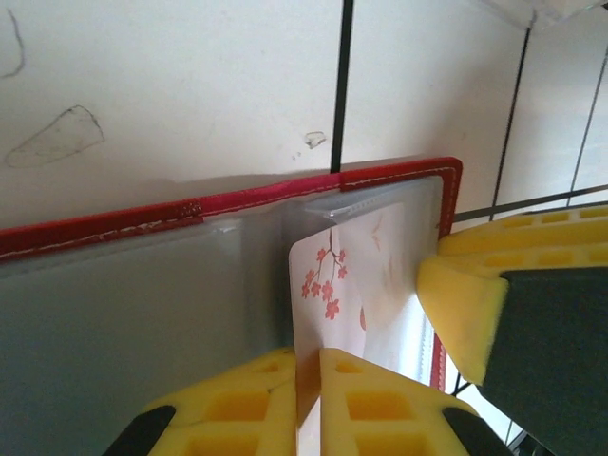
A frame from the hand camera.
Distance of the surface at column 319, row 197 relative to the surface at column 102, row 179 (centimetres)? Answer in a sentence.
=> The distance from the surface at column 102, row 179 to the surface at column 319, row 197 is 5 cm.
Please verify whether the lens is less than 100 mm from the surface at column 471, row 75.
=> no
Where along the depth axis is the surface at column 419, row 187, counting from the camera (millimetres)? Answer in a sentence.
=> The range from the camera to the surface at column 419, row 187 is 120 mm.
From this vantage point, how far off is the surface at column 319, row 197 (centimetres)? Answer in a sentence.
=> The surface at column 319, row 197 has a depth from the camera of 10 cm.
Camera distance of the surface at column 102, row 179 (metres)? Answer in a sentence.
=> The surface at column 102, row 179 is at a depth of 0.07 m.
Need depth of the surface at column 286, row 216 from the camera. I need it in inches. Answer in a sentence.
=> Measured from the camera, the surface at column 286, row 216 is 4 in away.
